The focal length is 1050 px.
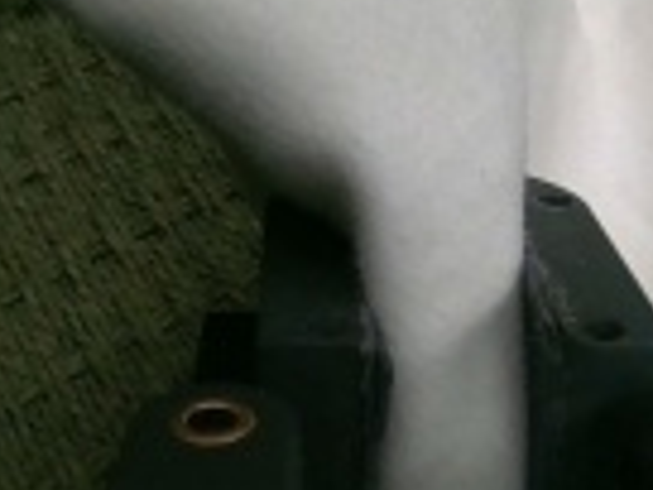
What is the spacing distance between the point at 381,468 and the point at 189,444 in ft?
0.077

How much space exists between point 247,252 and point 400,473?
18.3 centimetres

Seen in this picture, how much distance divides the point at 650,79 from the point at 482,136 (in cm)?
7.0

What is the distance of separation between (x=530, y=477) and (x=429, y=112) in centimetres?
3.0

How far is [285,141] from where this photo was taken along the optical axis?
8.6 cm

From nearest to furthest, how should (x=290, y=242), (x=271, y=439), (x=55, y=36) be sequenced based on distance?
1. (x=271, y=439)
2. (x=290, y=242)
3. (x=55, y=36)

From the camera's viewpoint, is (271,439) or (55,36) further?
(55,36)

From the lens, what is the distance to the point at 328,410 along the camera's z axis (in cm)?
7.8

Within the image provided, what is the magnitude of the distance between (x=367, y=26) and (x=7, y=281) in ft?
0.637

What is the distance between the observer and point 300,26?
0.081 metres

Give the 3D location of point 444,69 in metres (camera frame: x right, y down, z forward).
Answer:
(0.010, -0.015, 0.086)

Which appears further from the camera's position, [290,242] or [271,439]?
[290,242]

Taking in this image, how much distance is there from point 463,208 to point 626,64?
7.4 centimetres

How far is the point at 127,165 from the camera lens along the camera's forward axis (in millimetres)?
275

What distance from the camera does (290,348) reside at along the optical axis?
7.8cm

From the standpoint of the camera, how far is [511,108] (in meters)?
0.090

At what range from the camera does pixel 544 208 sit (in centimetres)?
10.1

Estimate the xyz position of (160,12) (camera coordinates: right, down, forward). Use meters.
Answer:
(-0.013, -0.018, 0.081)

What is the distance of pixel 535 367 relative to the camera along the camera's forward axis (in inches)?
3.33

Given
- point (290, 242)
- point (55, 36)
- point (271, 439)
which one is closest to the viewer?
point (271, 439)

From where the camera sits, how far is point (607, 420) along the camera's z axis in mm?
77

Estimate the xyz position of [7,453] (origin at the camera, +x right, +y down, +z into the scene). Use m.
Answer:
(-0.072, 0.047, 0.239)
